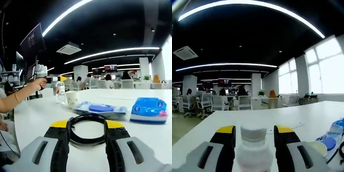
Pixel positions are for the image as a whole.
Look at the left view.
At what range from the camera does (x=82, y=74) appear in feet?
16.963

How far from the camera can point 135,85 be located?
2.625 meters

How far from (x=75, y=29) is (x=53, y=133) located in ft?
10.193

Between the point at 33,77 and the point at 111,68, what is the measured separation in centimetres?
347.8

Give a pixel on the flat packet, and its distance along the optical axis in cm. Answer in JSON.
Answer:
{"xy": [98, 108], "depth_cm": 28.9}

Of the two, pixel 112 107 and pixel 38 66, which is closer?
pixel 112 107

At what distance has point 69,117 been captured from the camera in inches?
10.69

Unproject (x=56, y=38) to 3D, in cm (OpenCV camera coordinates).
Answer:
(-129.8, -207.8, 264.2)

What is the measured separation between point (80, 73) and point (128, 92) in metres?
4.614

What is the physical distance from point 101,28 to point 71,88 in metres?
3.490

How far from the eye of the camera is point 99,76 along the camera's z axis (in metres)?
4.125

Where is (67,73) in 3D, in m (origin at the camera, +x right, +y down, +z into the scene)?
(-1.368, -0.955, 5.388)

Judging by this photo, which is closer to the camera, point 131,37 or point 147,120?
point 147,120

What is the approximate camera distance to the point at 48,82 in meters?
0.402

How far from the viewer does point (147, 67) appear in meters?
4.195

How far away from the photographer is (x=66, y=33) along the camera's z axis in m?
2.419

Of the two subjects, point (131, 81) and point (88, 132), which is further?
point (131, 81)

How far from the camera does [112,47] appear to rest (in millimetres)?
3712
